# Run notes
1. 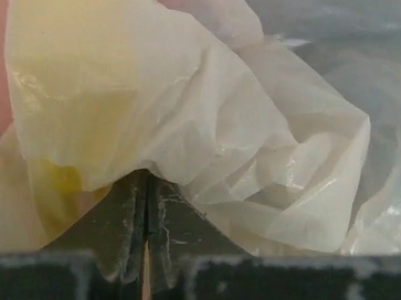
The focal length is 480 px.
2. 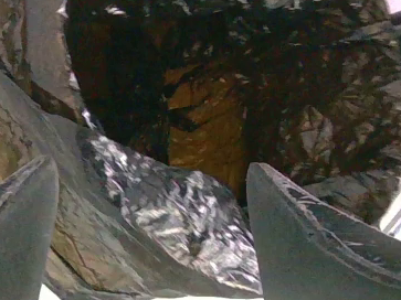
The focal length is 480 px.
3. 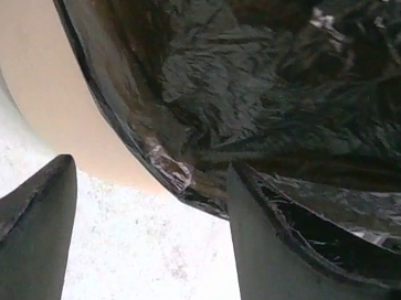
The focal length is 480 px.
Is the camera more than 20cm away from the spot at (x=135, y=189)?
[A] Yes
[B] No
A
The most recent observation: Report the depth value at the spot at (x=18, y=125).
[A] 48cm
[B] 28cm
B
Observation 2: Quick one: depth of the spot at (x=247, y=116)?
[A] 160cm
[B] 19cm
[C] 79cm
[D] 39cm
D
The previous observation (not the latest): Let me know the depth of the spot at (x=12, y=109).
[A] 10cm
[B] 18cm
B
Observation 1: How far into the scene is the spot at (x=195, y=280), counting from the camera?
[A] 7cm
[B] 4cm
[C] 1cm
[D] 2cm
B
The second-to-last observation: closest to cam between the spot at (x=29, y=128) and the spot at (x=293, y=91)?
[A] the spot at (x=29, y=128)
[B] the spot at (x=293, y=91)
A
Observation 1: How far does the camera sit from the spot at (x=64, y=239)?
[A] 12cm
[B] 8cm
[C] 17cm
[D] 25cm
B
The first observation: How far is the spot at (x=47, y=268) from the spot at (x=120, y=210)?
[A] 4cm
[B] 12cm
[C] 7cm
C
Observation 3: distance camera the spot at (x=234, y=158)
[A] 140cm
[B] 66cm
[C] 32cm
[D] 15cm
D
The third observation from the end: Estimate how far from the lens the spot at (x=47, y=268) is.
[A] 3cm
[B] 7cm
A
